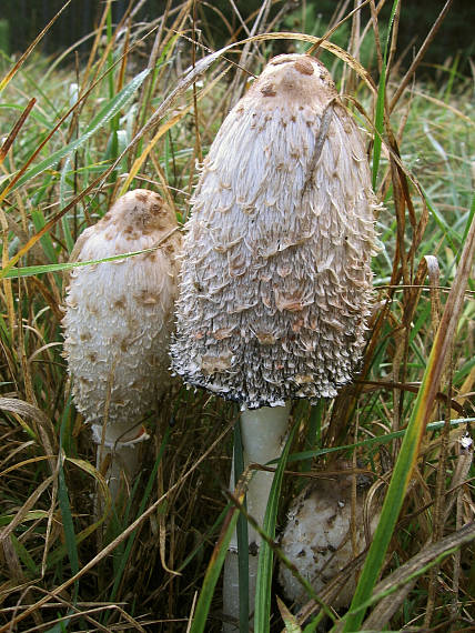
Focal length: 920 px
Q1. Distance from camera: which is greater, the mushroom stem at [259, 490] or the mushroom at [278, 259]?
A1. mushroom stem

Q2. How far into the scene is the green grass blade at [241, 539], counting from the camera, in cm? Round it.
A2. 30

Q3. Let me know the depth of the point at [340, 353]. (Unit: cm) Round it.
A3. 30

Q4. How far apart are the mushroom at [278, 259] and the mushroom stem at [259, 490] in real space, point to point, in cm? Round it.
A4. 10

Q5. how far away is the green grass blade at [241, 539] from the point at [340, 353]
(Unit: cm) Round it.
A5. 7

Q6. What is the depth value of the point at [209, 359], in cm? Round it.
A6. 30

